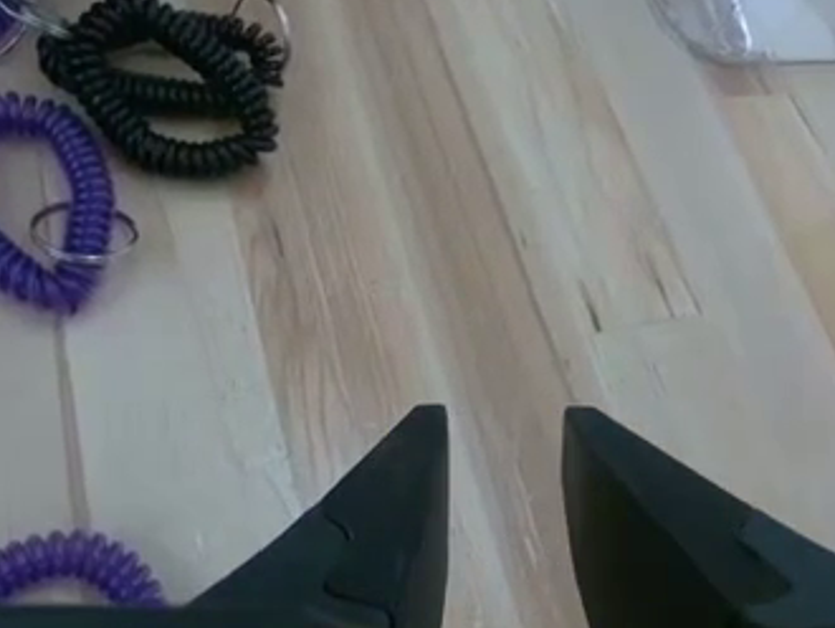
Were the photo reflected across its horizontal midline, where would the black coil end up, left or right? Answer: Left.
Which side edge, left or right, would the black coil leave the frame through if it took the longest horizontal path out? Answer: Right.
